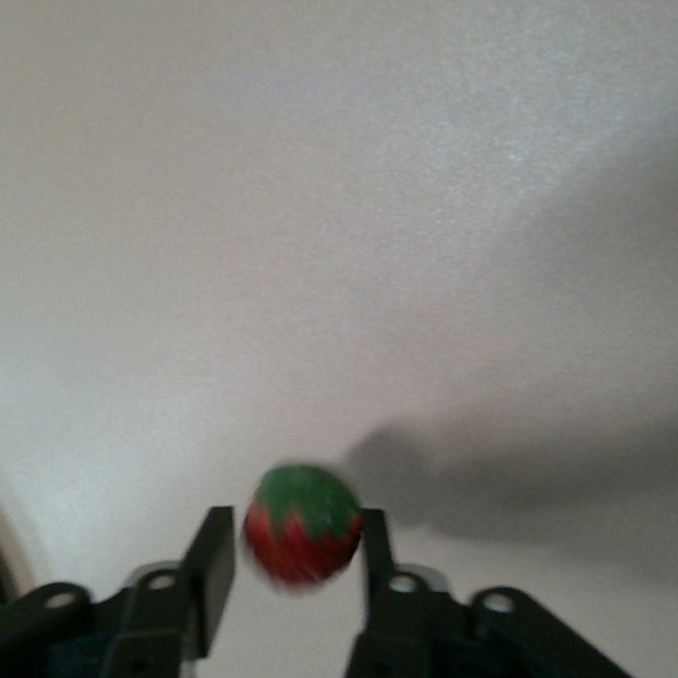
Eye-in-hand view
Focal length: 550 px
What's the actual width across the red strawberry @ [304, 516]? ~2.9 cm
Please report the distance between the lens and the red strawberry @ [304, 516]. ~13.3 cm
